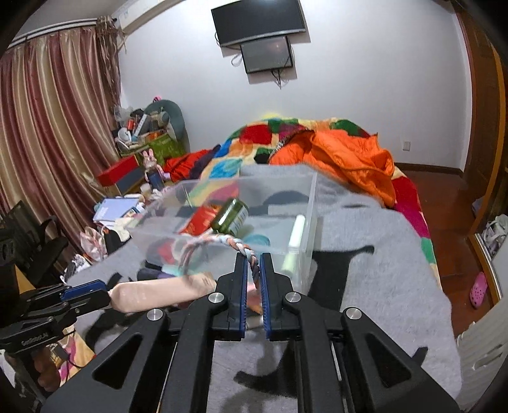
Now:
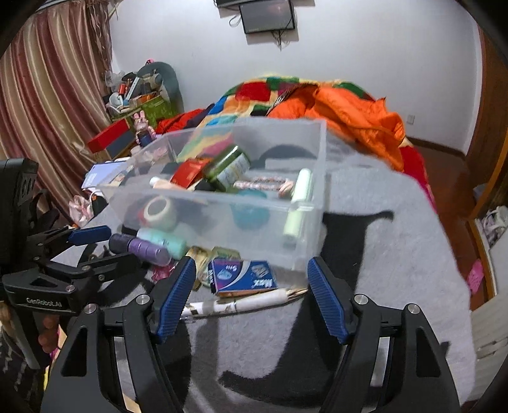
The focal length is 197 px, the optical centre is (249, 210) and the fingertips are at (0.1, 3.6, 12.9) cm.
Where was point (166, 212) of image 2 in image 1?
[184, 251]
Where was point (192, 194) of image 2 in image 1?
[207, 237]
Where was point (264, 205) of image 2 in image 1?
[265, 248]
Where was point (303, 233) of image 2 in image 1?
[295, 269]
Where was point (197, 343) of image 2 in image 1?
[216, 351]
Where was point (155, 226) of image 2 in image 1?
[176, 263]
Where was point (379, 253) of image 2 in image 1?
[360, 281]
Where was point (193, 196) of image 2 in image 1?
[208, 239]
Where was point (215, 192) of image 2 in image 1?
[226, 236]
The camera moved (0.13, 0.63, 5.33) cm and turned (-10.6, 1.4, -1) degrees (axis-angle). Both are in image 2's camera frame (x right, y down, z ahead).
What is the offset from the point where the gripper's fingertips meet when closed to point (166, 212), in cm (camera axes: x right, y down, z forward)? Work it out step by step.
In image 1: (184, 251)
Lens distortion: too large to triangulate
Estimated depth ≈ 16.4 cm
Right of the camera ≈ -7.5 cm
Down from the camera ≈ 0.1 cm
Offset = (right, down, depth) - fingertips = (-7.5, 0.1, 16.4) - (0.1, 3.6, 12.9) = (-7.6, -3.5, 3.5) cm
Would the fingertips close on that exact spot? no
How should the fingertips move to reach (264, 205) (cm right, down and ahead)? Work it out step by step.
In image 1: (265, 248)
Lens distortion: small
Corrected for the turn = (265, 248) rotated by (10.6, -1.4, 1) degrees = (260, 211)
Shift in y = 211 - 205 = 6 px, too small to triangulate
Estimated depth ≈ 11.4 cm
Right of the camera = (x - centre x) · depth / focal length = (264 - 249) · 11.4 / 197 = 0.9 cm
Down from the camera = (y - centre y) · depth / focal length = (205 - 210) · 11.4 / 197 = -0.3 cm
Offset = (right, down, depth) - fingertips = (0.9, -0.3, 11.4) - (0.1, 3.6, 12.9) = (0.8, -3.9, -1.5) cm
Would the fingertips close on that exact spot? no
